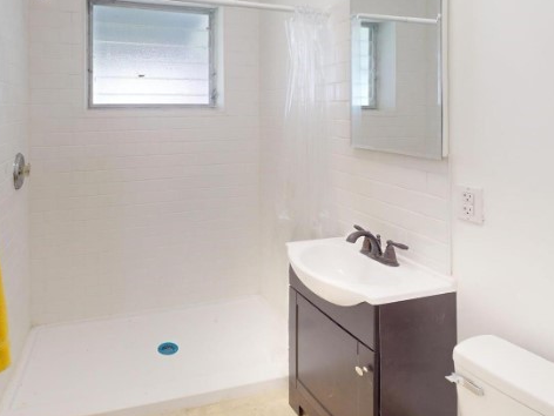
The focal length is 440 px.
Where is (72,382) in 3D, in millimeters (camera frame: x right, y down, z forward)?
(-1037, 880, 2212)

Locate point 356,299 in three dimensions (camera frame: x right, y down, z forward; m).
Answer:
(0.26, 0.30, 1.51)

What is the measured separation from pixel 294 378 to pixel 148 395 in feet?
2.28

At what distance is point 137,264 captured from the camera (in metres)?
3.00

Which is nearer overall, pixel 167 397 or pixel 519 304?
pixel 519 304

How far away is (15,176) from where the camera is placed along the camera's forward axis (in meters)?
2.26

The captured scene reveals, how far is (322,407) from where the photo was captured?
73.5 inches

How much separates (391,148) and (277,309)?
1570mm

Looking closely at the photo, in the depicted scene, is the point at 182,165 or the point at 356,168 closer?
the point at 356,168

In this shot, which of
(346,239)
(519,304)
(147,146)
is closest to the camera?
(519,304)

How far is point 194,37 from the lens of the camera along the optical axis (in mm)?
3078

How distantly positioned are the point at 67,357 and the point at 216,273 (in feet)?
3.67

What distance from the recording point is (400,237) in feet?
6.13

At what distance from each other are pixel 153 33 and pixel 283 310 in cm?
207

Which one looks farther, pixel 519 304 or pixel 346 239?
pixel 346 239

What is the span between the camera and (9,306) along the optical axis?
7.09 feet

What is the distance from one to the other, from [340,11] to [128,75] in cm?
152

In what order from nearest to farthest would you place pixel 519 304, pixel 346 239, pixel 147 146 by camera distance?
pixel 519 304
pixel 346 239
pixel 147 146

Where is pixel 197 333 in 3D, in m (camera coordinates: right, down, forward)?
(-0.51, 0.79, 2.82)

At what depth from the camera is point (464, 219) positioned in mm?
1545

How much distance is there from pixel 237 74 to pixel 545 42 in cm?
215

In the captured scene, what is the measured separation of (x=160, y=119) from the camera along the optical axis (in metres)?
2.93

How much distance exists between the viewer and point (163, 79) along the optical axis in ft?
9.90
